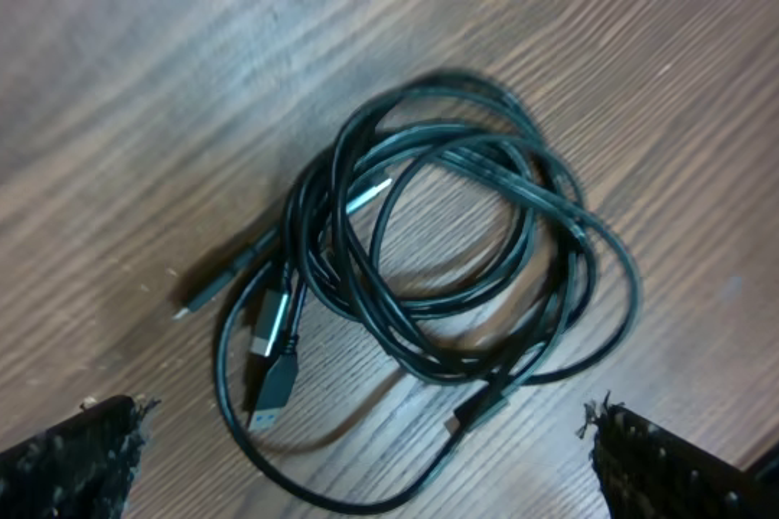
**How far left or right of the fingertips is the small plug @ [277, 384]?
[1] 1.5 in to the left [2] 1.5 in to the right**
[1] 1.5 in to the left

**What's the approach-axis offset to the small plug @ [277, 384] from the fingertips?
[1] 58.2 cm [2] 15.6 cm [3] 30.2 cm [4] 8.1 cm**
[4] 8.1 cm

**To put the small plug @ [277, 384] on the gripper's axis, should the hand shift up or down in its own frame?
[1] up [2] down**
[2] down

